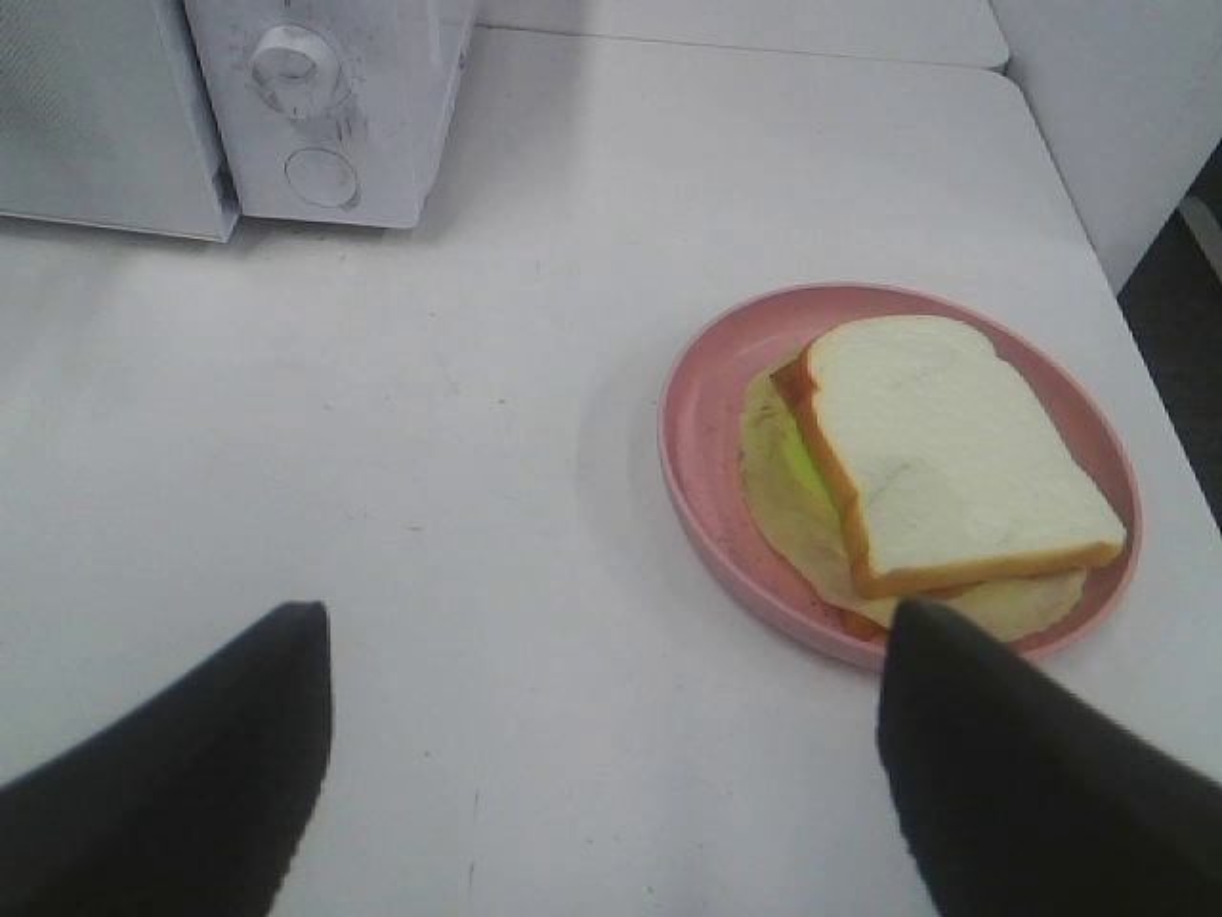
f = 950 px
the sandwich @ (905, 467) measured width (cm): 13.1
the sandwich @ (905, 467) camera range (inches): 15.2
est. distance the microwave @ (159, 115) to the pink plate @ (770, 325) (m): 0.314
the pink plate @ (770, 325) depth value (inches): 18.9
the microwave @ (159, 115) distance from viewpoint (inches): 18.3
